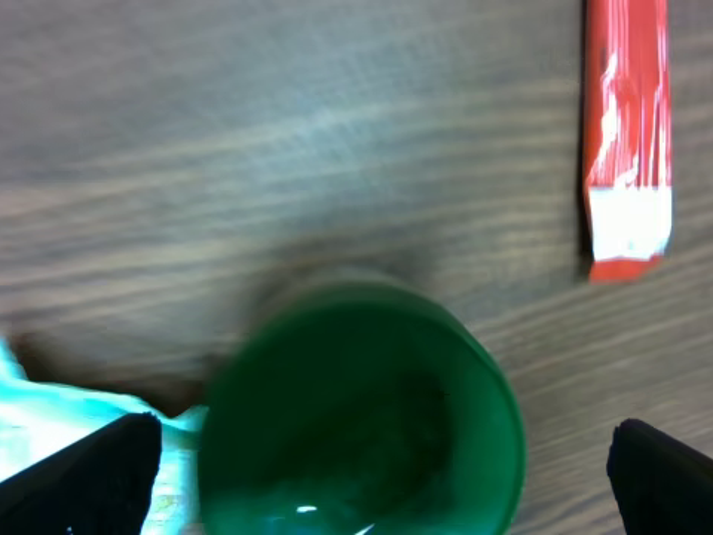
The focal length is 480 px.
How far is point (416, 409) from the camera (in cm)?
8.9
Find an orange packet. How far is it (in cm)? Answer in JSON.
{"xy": [627, 143], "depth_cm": 16.7}
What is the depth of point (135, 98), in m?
0.16
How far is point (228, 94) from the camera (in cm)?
16.4
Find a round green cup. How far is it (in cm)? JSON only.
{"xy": [364, 431], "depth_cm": 8.8}
